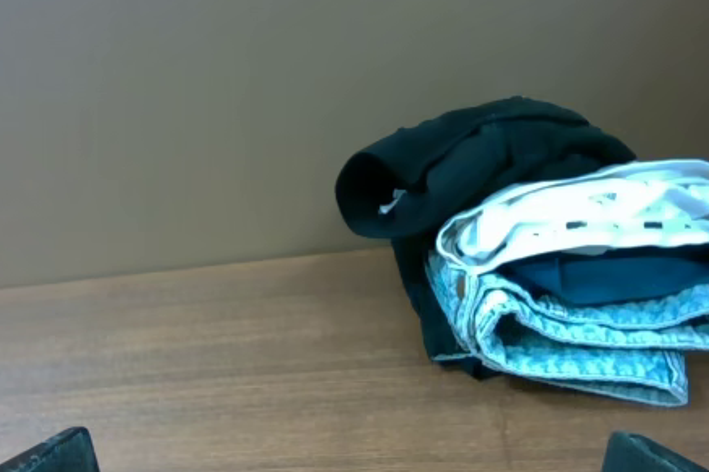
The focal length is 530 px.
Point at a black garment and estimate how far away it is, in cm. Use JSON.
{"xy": [643, 273], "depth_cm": 34.8}
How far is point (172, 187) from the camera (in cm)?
60.1
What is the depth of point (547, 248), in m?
0.35
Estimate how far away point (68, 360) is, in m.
0.49
